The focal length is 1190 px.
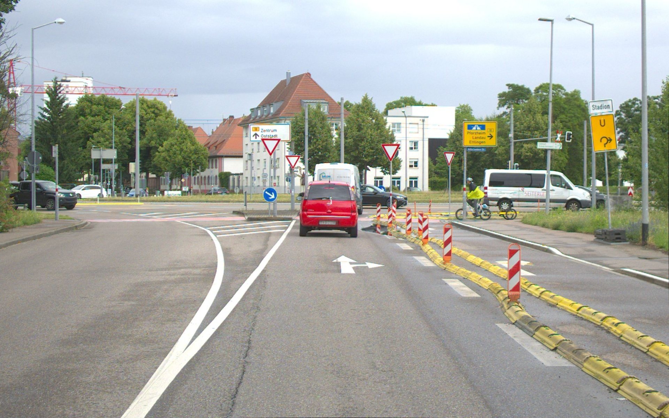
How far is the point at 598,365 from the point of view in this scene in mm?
9688

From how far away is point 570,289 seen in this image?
17246mm

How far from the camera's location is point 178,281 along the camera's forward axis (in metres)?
18.4

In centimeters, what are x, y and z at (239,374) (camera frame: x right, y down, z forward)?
(-73, 133, 944)

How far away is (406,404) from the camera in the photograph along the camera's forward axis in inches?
325

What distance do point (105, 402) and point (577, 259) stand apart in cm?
1798

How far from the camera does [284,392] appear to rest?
8574 millimetres

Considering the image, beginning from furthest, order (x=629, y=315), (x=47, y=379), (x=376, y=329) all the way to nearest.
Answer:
(x=629, y=315) → (x=376, y=329) → (x=47, y=379)

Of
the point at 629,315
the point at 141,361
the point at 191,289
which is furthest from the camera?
the point at 191,289

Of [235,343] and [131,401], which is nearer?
[131,401]

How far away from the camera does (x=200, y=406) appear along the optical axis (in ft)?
26.7

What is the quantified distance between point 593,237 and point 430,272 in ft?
40.1

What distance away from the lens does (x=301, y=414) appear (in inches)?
309

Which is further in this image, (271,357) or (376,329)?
(376,329)

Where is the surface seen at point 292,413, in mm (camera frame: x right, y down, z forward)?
(-261, 1376, 7894)

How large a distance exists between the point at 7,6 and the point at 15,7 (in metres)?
0.59

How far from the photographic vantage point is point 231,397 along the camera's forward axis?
332 inches

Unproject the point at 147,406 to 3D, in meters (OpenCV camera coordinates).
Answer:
(-1.25, 1.36, 8.08)

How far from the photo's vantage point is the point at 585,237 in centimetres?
3257

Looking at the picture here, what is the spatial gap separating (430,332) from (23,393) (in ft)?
15.9

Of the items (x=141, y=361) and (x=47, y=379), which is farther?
(x=141, y=361)

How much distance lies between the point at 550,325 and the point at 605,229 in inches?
867

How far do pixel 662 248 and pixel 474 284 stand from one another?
1026 centimetres
